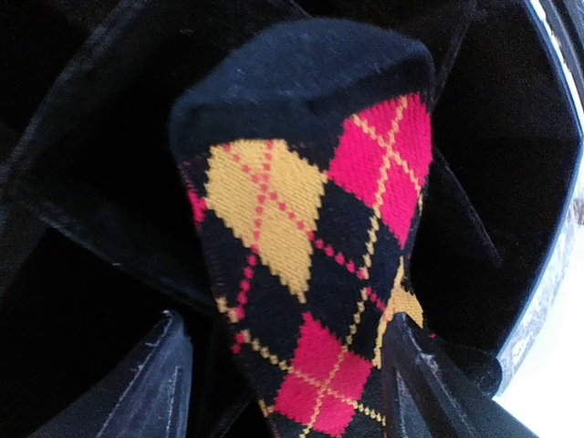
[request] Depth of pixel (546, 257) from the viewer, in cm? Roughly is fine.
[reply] 11
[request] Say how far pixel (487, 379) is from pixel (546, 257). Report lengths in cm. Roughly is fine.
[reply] 6
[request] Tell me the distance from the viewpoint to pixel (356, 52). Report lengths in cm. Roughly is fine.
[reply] 7
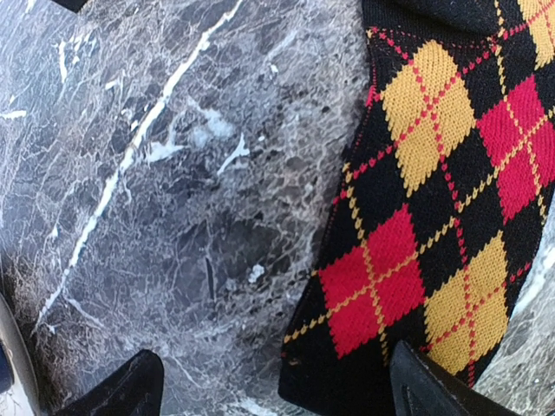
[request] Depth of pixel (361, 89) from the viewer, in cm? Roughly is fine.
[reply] 10
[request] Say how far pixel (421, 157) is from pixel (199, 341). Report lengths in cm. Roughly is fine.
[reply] 11
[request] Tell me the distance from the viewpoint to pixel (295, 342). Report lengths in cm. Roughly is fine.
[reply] 10
